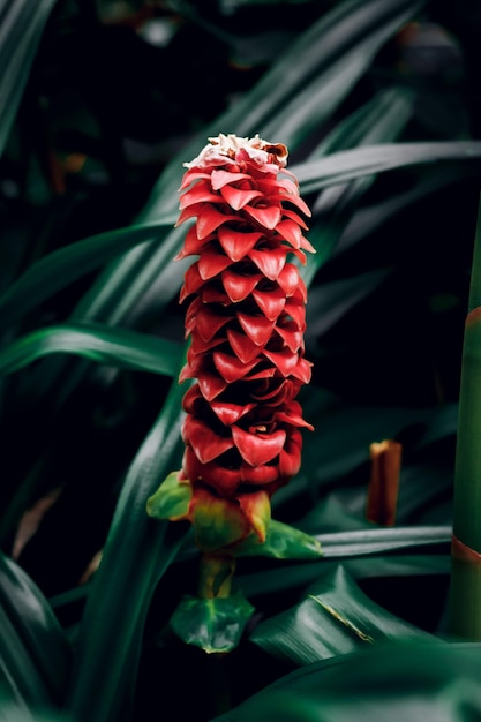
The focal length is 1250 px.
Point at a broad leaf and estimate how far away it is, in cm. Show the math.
Location: (331, 622)
Endpoints: (250, 636), (430, 636)
Apparent size = 430 - 250 = 180 px
Physical size ≈ 8.3 cm
Depth = focal length · physical size / apparent size = 1250 · 8.3 / 180 = 57.6 cm
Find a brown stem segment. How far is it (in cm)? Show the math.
Location: (384, 482)
Endpoints: (381, 524), (388, 440)
Apparent size = √((388 - 381)² + (524 - 440)²) = 84 px
Physical size ≈ 4.7 cm
Depth = focal length · physical size / apparent size = 1250 · 4.7 / 84 = 69.9 cm
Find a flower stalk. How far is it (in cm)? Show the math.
Location: (238, 367)
Endpoints: (213, 647), (248, 138)
Apparent size = √((248 - 213)² + (647 - 138)²) = 510 px
Physical size ≈ 22.1 cm
Depth = focal length · physical size / apparent size = 1250 · 22.1 / 510 = 54.2 cm
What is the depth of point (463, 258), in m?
0.89
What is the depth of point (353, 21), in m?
0.86
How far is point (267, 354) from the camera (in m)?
0.54
